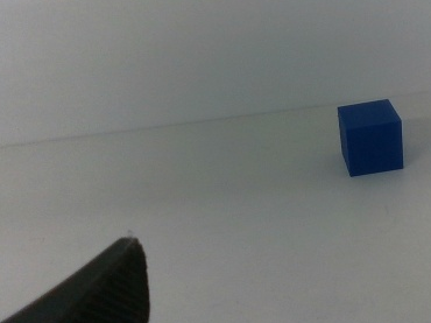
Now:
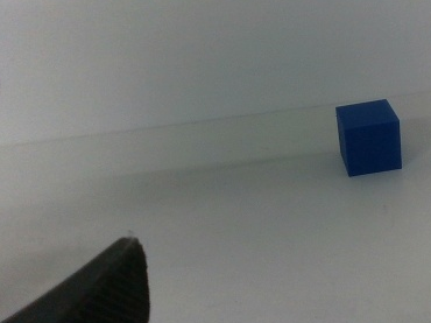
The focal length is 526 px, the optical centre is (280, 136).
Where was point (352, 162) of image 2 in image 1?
[353, 162]
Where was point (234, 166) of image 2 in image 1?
[235, 166]
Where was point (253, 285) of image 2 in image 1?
[254, 285]
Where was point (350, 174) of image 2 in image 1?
[351, 174]
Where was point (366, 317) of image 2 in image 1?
[367, 318]
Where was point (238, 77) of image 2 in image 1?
[238, 77]
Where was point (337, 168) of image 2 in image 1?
[338, 168]
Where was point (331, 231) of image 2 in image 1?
[332, 231]
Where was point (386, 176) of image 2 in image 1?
[387, 176]
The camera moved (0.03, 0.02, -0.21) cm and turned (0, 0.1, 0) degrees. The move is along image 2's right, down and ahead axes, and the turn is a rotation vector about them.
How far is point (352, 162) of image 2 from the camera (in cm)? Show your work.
In image 1: (353, 162)
Lens distortion: small
Corrected for the turn = (353, 162) rotated by (0, -0.1, 0) degrees = (352, 162)
Disparity in x = 352 - 352 = 0 px, too small to triangulate
Estimated depth: about 48.6 cm
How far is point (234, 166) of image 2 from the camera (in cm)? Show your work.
In image 1: (235, 166)
Lens distortion: small
Corrected for the turn = (235, 166) rotated by (0, -0.1, 0) degrees = (234, 166)
Disparity in x = 234 - 234 = 0 px, too small to triangulate
Estimated depth: about 54.6 cm
